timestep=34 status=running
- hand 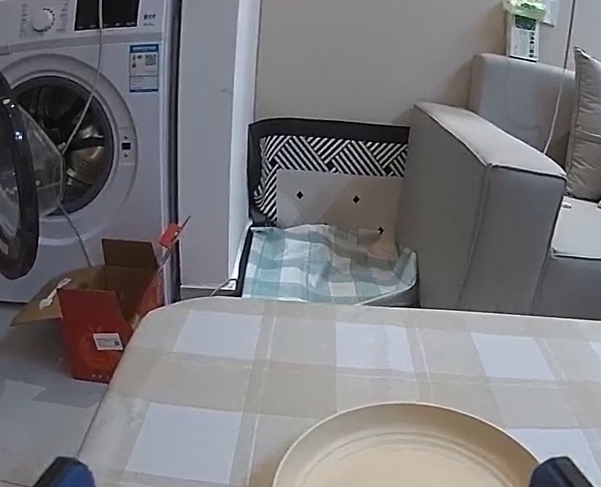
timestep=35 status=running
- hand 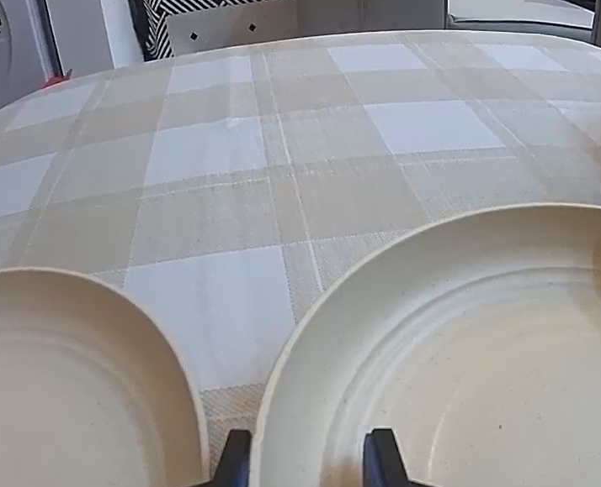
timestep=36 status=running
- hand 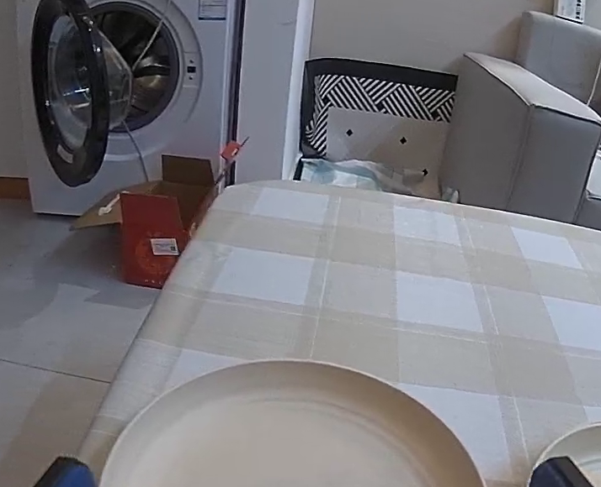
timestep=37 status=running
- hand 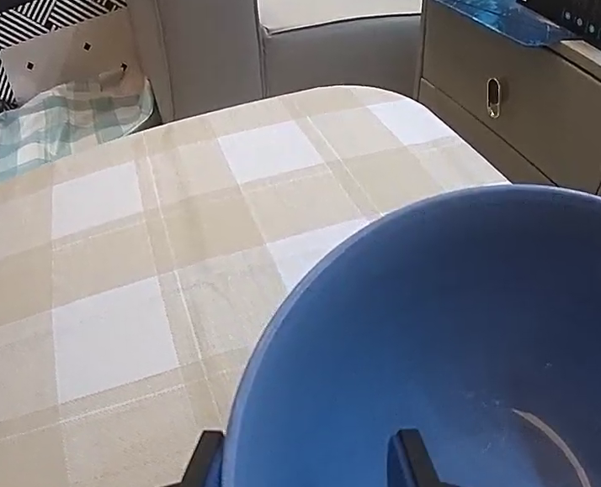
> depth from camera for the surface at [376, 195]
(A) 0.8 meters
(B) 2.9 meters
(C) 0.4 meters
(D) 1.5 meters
C
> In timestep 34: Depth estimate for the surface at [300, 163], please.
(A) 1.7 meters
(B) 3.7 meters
A
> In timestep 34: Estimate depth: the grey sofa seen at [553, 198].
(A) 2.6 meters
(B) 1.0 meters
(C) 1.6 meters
B
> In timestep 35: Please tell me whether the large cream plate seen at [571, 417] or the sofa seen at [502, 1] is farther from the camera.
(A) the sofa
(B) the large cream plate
A
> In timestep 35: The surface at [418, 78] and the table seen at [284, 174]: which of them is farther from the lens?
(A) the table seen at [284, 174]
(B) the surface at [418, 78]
B
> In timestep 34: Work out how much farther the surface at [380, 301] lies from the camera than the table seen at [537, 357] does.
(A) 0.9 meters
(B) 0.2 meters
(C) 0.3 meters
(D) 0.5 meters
A
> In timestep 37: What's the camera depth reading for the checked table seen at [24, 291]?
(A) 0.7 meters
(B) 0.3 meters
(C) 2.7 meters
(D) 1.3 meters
B
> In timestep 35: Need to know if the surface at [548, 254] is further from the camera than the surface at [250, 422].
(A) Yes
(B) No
A
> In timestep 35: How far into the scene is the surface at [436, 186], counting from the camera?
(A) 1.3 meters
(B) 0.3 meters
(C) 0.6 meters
B
